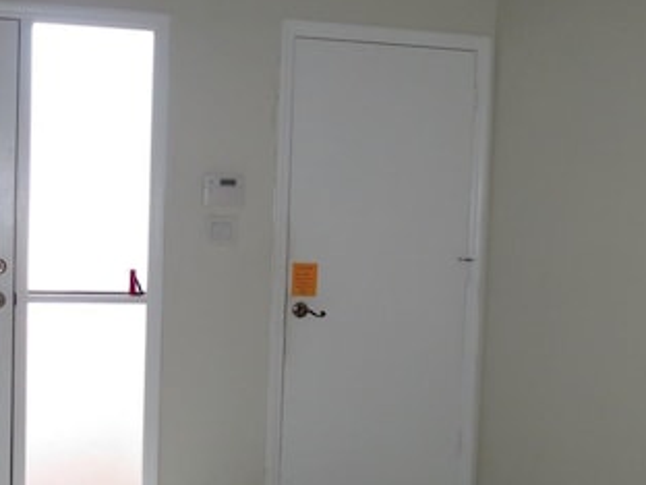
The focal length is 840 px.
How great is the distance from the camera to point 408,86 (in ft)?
12.2

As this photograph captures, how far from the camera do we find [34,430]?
3.56 m

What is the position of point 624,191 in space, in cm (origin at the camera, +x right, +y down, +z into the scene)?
(104, -18, 306)

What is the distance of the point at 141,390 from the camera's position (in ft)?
11.6

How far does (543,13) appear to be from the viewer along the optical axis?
11.6ft

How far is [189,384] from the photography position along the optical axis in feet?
11.4

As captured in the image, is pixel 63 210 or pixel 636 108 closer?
pixel 636 108

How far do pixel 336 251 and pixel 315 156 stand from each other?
16.5 inches

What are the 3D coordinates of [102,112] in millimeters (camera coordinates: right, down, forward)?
(-974, -571, 3620)

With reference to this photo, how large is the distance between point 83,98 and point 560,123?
6.46 ft

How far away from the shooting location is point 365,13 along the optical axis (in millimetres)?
3643

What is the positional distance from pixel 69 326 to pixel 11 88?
3.70 ft

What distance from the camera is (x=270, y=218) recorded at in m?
3.54

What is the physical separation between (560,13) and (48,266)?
236cm

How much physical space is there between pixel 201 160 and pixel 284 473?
4.56 feet

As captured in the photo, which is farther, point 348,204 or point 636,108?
point 348,204

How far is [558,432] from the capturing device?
3.36 meters

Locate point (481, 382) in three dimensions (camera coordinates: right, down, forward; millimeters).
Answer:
(700, 628, 3852)

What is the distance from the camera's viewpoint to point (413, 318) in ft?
12.3

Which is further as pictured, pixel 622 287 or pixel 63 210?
pixel 63 210

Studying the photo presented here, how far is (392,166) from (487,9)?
0.83m
